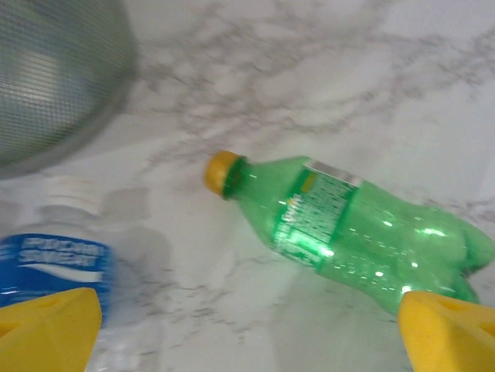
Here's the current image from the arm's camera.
1. In the camera image, is it false that the Pocari Sweat bottle at pixel (50, 256) isn't on the green bottle at pixel (384, 246)'s right?
no
2. If you stood beside the camera facing the same way as the lens, which side is the Pocari Sweat bottle at pixel (50, 256) on, right or left?
left
3. Want the green bottle at pixel (384, 246) farther from the image centre? Push it from which side, right or left?
left
